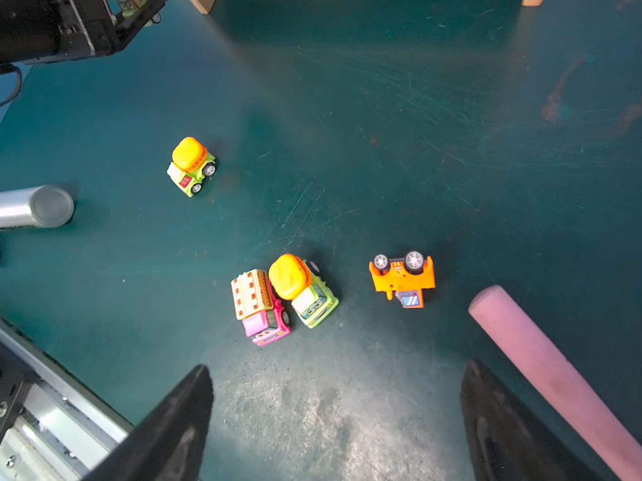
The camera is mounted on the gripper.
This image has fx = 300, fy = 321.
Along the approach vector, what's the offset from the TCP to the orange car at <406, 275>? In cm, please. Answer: Roughly 10.1 cm.
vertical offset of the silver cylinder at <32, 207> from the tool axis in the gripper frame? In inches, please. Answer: Down by 2.8 in.
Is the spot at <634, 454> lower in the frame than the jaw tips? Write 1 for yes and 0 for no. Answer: 1.
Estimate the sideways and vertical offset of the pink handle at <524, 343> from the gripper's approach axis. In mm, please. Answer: Right by 114 mm and down by 57 mm.
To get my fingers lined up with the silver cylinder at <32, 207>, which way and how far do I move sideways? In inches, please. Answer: Left by 13.2 in.
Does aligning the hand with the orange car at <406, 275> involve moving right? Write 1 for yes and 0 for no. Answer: 1
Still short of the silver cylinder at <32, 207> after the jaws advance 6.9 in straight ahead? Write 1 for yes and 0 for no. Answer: 1
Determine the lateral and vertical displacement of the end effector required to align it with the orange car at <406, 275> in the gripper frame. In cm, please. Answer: Right by 5.4 cm and down by 4.4 cm.
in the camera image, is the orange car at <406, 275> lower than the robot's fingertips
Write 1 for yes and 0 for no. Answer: 0.
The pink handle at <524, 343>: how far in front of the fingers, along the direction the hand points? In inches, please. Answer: Roughly 2.3 in.
